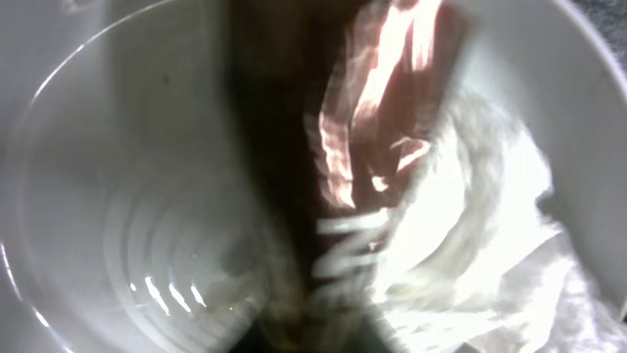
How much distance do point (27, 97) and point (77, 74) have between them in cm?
1.4

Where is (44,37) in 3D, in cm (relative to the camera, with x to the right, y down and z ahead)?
(-6.2, -3.2, 7.4)

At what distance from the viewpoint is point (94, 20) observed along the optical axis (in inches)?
2.87

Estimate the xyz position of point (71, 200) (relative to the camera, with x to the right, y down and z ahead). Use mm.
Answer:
(-70, 7, 92)

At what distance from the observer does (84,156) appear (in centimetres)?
8.7

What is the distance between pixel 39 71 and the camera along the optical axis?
76mm

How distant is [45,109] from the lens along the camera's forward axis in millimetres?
80

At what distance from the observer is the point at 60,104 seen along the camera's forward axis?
0.080 m

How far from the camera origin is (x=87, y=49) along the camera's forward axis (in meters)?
0.075

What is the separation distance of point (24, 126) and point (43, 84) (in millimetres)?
13

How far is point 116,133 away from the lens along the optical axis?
0.085 meters

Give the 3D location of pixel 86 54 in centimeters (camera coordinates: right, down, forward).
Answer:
(-5.4, -2.9, 7.6)

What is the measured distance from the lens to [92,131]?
3.32 inches

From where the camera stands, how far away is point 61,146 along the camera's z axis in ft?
0.278
